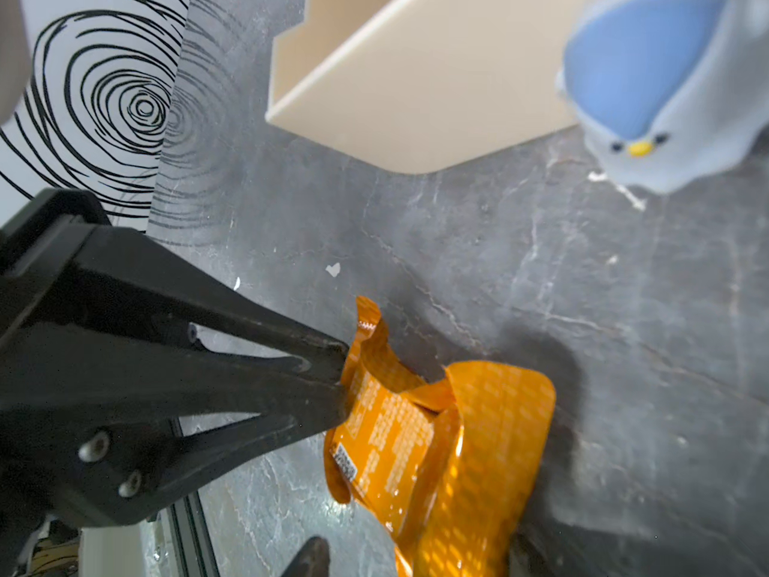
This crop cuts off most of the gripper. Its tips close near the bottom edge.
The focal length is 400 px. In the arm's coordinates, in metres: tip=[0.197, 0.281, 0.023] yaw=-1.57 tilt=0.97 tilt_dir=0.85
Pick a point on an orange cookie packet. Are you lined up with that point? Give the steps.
Orange cookie packet: at (431, 453)
Going straight down, the gripper lands at: (420, 548)
Error right in the image ≈ 0.003 m
Error up in the image ≈ 0.020 m
Image right, in the arm's axes = (cos(yaw), sin(yaw)) = (cos(-1.57), sin(-1.57)) = (0.001, -1.000)
Image up, in the arm's axes = (-sin(yaw), cos(yaw)) = (1.000, 0.001)
Move = error right · image right + error up · image up = 0.003 · (0.001, -1.000) + 0.020 · (1.000, 0.001) = (0.020, -0.003) m
Goal = tip + move = (0.197, 0.281) + (0.020, -0.003) = (0.217, 0.278) m
Length of the move = √(0.020² + (-0.003)²) = 0.02022 m
Lined up (within 0.02 m)? 0.02022 ≥ 0.02, so no
